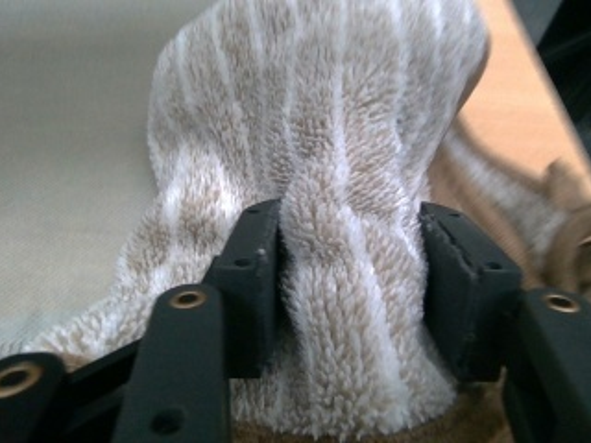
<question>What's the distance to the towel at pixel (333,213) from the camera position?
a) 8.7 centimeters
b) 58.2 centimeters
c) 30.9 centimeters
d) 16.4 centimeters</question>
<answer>a) 8.7 centimeters</answer>
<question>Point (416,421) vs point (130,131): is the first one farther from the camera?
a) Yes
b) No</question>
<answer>b) No</answer>
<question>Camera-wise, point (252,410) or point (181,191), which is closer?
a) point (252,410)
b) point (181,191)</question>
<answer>a) point (252,410)</answer>
